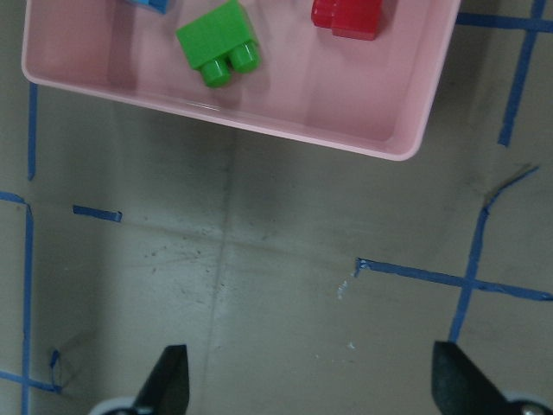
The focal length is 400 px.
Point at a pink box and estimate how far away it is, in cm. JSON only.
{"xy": [327, 90], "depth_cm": 38.5}
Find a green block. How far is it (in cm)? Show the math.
Location: (219, 39)
Opposite edges: (188, 62), (252, 29)
Span in pixels = √((252 − 188)² + (62 − 29)²) = 72 px
Actual span ≈ 6.6 cm
Depth = focal length × actual span / span in pixels = 400 × 6.6 / 72 = 36.7 cm
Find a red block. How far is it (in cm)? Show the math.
Location: (352, 19)
Opposite edges: (312, 20), (378, 20)
Span in pixels = 378 − 312 = 66 px
Actual span ≈ 5.9 cm
Depth = focal length × actual span / span in pixels = 400 × 5.9 / 66 = 35.8 cm
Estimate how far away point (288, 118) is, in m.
0.396
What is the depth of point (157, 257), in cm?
45.1
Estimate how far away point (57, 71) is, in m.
0.358
